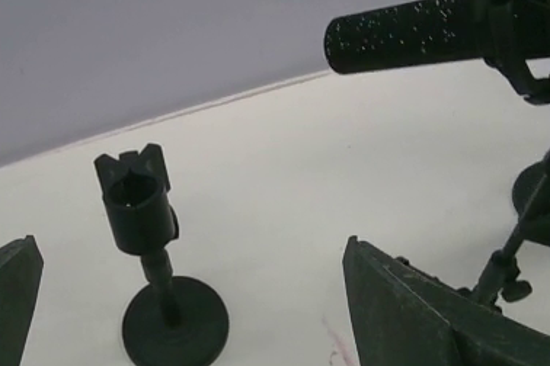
**If the round-base stand near (163, 350) were slid straight up to the top edge of the photo, would it still be in the left half?
Options: yes | no**
yes

**Where, left or right, would the round-base stand near (163, 350) be in a left-right mirrored copy of the picture?
Options: right | left**
right

